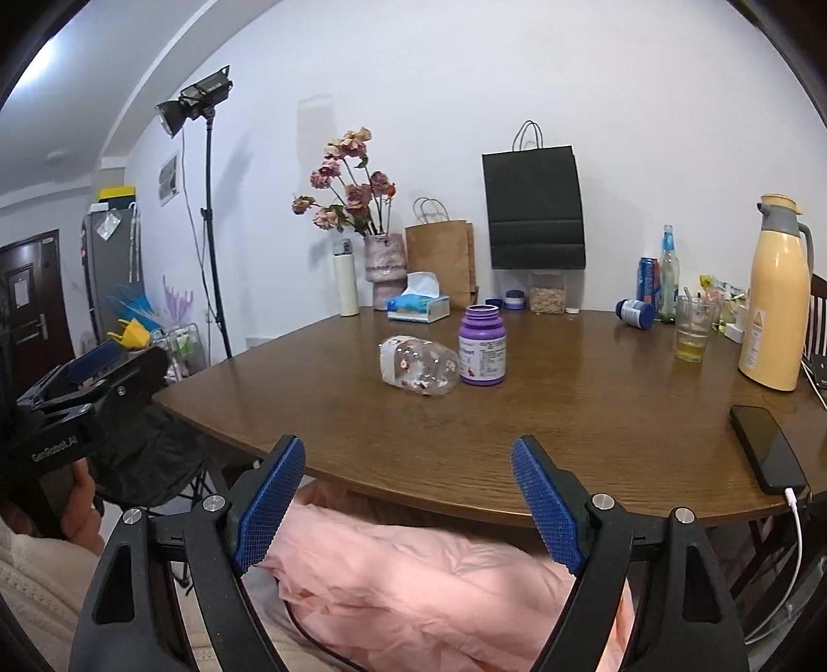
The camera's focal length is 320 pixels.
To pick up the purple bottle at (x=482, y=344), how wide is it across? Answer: Around 6.2 centimeters
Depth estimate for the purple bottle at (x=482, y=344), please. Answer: Around 38.6 centimeters
